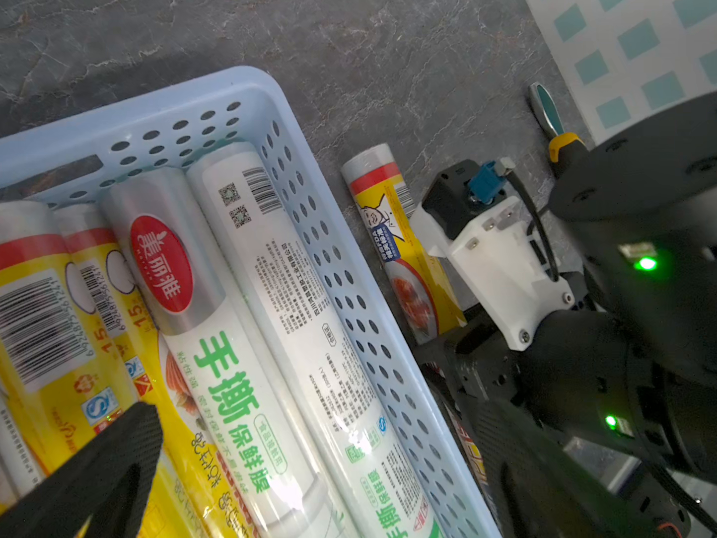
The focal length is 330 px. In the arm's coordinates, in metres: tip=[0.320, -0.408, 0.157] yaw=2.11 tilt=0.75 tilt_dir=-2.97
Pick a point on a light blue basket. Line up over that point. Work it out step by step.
Light blue basket: pixel (176, 122)
Spot straight below the gripper: (258, 372)
Offset right in the image ≈ -0.049 m
Offset up in the image ≈ 0.113 m
Image right, in the arm's axes = (cos(yaw), sin(yaw)) = (cos(2.11), sin(2.11)) = (-0.513, 0.858)
Image up, in the arm's axes = (-sin(yaw), cos(yaw)) = (-0.858, -0.513)
Move = offset right × image right + offset up × image up = -0.049 × (-0.513, 0.858) + 0.113 × (-0.858, -0.513) = (-0.072, -0.100) m
Goal = tip + move = (0.320, -0.408) + (-0.072, -0.100) = (0.248, -0.508) m
Distance to move = √((-0.072)² + (-0.100)²) = 0.123 m
Lined up to begin with (within 0.02 m)? 0.123 ≥ 0.02, so no
